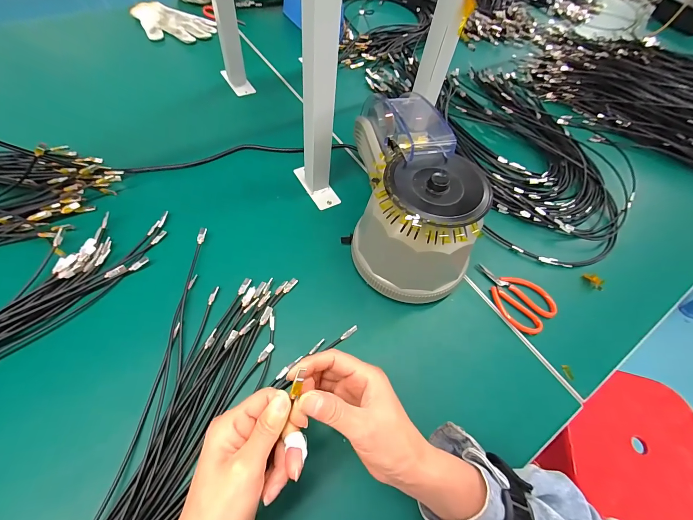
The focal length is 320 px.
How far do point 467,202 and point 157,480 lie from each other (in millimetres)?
413

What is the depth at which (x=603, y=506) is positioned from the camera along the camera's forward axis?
625mm

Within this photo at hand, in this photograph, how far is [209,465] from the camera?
214 mm

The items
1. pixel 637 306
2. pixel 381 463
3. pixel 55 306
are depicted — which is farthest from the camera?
pixel 637 306

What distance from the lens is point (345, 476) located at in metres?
0.32

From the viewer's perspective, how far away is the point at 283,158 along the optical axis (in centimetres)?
55.7

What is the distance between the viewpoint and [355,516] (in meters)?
0.30

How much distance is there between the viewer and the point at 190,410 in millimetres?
333

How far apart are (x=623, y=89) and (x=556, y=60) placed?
16.6 centimetres

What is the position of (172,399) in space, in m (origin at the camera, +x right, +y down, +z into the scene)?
(-0.185, 0.148, 0.334)

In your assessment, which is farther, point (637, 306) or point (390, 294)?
point (637, 306)

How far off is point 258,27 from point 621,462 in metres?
1.29

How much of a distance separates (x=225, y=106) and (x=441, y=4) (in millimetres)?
442

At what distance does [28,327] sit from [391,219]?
1.438 feet

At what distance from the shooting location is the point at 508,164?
1.973 feet

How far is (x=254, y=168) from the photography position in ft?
1.75

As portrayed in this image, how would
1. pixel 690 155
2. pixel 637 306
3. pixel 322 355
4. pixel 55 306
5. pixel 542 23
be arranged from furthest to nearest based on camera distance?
pixel 542 23
pixel 690 155
pixel 637 306
pixel 55 306
pixel 322 355

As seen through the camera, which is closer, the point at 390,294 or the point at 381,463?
the point at 381,463

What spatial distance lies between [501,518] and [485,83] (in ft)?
2.74

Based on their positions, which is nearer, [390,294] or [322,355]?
[322,355]

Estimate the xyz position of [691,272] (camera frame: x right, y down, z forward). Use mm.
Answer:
(562, 21, 513)

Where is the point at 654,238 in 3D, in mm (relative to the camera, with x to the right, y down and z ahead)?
(580, -40, 594)

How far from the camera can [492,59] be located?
0.85m
